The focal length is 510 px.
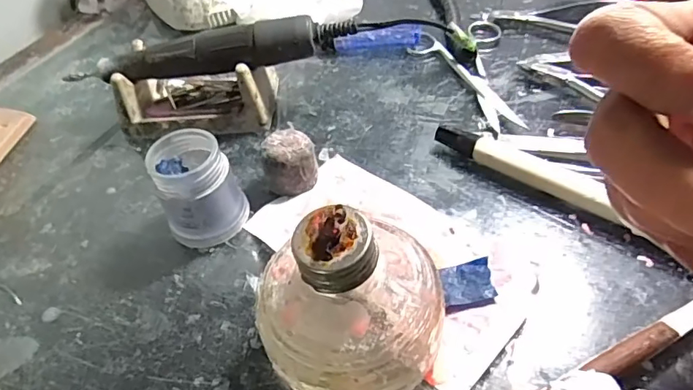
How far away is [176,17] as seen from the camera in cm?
42.4

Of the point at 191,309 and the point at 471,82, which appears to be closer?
the point at 191,309

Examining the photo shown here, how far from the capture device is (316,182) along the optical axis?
300 millimetres

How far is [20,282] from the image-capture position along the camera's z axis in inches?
10.85

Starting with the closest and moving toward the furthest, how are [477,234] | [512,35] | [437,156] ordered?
[477,234], [437,156], [512,35]

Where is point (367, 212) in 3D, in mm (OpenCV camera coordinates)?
(11, 9, 281)

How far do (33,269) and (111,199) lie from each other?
57mm

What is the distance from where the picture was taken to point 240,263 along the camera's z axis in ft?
0.885

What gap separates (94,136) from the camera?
35.6cm

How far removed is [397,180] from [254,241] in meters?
0.090

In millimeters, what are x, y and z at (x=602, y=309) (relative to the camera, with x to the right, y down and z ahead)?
(116, 52, 232)

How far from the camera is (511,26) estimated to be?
1.297ft

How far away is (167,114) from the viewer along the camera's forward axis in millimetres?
346

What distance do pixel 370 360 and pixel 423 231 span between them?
3.83 inches

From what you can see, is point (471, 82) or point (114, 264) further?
point (471, 82)

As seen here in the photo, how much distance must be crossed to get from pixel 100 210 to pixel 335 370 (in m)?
0.197

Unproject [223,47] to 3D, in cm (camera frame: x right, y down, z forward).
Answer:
(-7.7, -9.2, 31.9)

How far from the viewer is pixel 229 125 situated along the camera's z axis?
33.9 cm

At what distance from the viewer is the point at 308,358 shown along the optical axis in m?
0.186

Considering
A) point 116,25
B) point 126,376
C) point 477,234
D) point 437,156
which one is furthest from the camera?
point 116,25

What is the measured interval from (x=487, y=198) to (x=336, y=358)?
13.9cm

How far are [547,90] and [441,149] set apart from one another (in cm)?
9.0

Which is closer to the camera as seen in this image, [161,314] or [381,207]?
[161,314]
